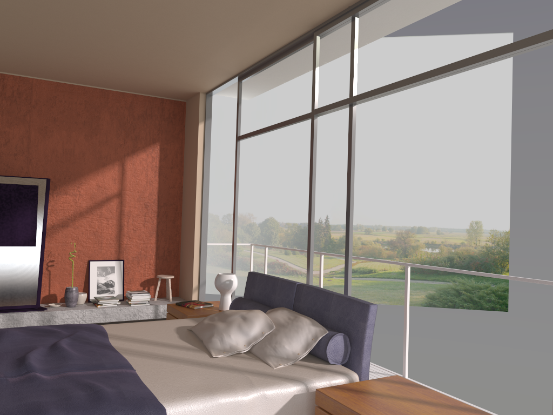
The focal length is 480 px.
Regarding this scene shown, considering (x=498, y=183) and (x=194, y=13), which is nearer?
(x=194, y=13)

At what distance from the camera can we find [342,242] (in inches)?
903

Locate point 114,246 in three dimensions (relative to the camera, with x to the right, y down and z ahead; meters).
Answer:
(-2.23, 0.53, 6.57)

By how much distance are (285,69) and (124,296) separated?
148 inches

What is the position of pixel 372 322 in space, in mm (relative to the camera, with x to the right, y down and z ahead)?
(581, 692, 2889)

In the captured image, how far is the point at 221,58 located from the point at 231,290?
249 centimetres

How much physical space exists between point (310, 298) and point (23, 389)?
186 cm

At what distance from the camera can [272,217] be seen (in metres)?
23.6

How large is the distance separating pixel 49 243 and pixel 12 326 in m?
1.14

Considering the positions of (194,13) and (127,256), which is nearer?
(194,13)

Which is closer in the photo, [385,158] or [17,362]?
[17,362]

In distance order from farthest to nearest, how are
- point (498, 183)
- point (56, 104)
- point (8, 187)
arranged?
1. point (498, 183)
2. point (56, 104)
3. point (8, 187)

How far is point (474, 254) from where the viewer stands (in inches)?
860

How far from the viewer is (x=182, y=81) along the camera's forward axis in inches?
241

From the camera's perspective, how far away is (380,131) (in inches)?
897

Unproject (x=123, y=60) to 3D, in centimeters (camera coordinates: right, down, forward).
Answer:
(-171, -164, 536)

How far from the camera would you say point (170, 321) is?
3.95m

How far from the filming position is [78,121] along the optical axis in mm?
6361

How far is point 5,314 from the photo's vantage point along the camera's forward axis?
543cm

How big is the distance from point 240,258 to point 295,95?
8482 millimetres

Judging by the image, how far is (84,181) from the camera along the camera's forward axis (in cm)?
639

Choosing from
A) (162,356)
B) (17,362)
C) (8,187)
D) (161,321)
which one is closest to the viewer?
(17,362)

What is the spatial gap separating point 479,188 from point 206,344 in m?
21.2
